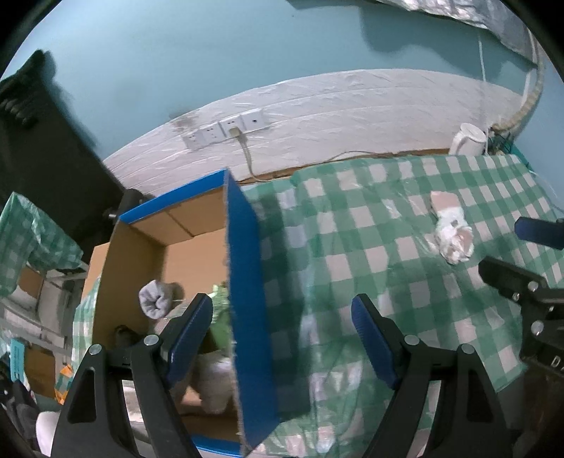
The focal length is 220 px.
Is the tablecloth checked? Yes, the tablecloth has a checked pattern.
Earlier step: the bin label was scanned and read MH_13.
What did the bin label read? The bin label read MH_13.
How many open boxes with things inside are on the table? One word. One
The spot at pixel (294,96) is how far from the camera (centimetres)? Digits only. 61.0
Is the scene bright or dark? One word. Bright
